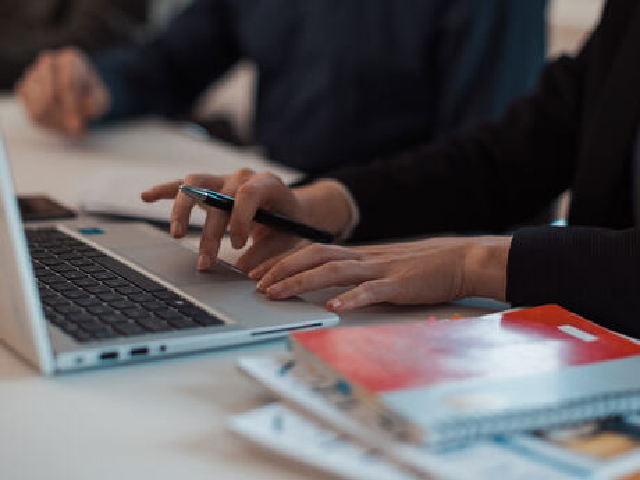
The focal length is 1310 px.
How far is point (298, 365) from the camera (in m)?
0.825
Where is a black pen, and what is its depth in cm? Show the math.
Pixel: (259, 214)
Endpoints: (180, 187), (333, 240)
Apparent size = sqrt((333 - 180)^2 + (240 - 187)^2) = 162 px
Actual size ≈ 13.2 cm
Depth = focal length * actual size / apparent size = 1310 * 13.2 / 162 = 106.7 cm
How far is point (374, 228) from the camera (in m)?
1.235
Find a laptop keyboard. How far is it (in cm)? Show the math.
Pixel: (103, 292)
Endpoints: (32, 260), (221, 324)
Apparent size = sqrt((221 - 32)^2 + (324 - 260)^2) = 200 px
Actual size ≈ 14.2 cm
Depth = focal length * actual size / apparent size = 1310 * 14.2 / 200 = 93.0 cm
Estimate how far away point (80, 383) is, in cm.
84.3
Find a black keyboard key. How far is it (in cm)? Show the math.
Pixel: (130, 274)
Endpoints: (96, 259), (160, 290)
Apparent size = sqrt((160 - 96)^2 + (290 - 259)^2) = 71 px
Actual size ≈ 5.3 cm
Depth = focal length * actual size / apparent size = 1310 * 5.3 / 71 = 97.8 cm
